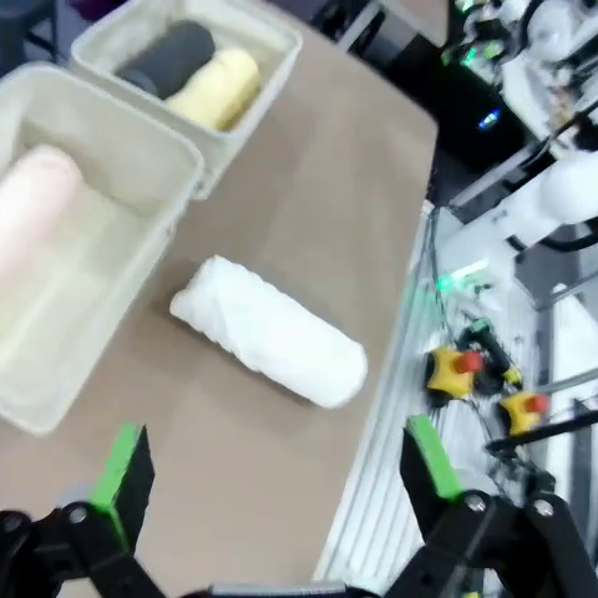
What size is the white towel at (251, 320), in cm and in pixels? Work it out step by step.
Actual size ~ 20.5 cm
Opposite edges: (191, 280), (357, 391)
Apparent size = sqrt((357 - 191)**2 + (391 - 280)**2) = 200 px
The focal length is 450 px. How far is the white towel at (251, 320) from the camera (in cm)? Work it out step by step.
Distance = focal length * actual size / apparent size = 450 * 20.5 / 200 = 46.1 cm
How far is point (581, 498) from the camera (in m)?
0.845
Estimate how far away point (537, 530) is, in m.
0.080
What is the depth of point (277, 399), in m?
0.491
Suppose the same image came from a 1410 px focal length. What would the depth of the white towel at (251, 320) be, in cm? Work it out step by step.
Distance = focal length * actual size / apparent size = 1410 * 20.5 / 200 = 144.5 cm
